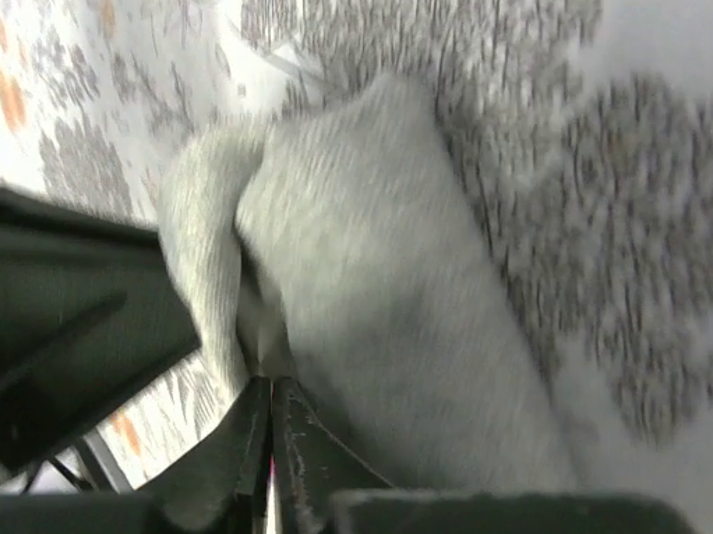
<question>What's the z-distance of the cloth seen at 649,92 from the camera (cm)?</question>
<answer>7.6 cm</answer>
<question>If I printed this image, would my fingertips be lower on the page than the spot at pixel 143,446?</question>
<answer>No</answer>
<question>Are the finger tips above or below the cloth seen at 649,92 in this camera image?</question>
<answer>Below</answer>
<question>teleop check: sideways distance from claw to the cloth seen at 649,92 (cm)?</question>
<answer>Right 4.9 cm</answer>
